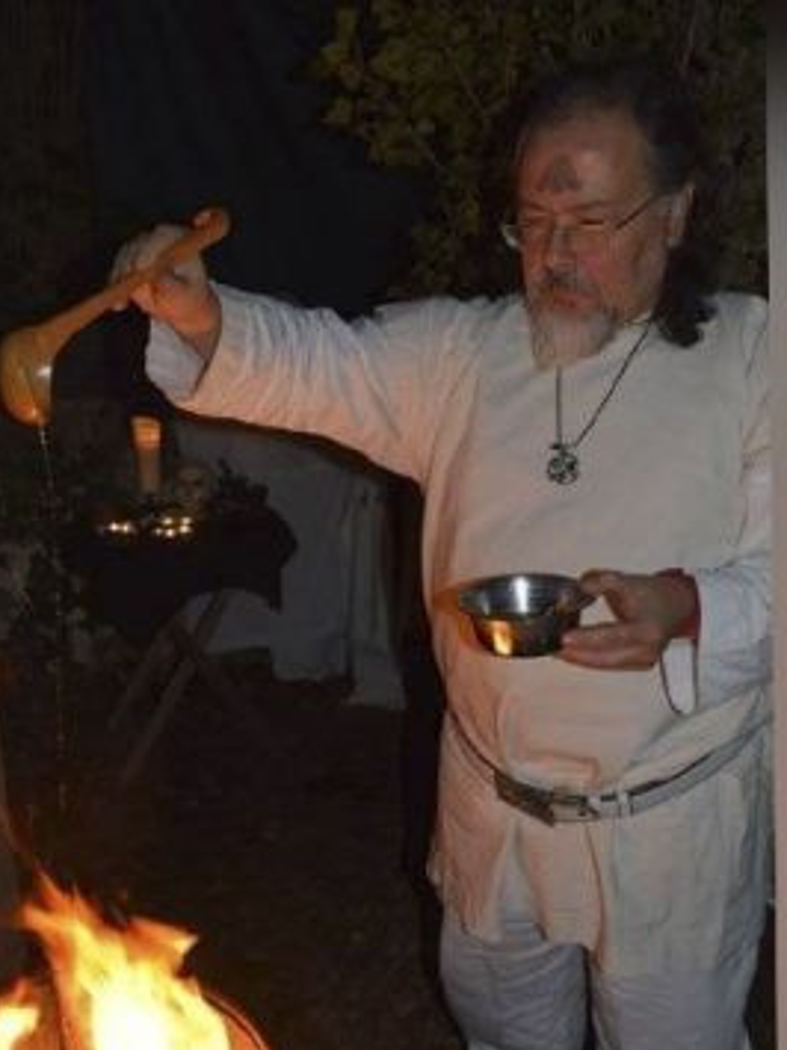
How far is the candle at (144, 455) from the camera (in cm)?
674.4
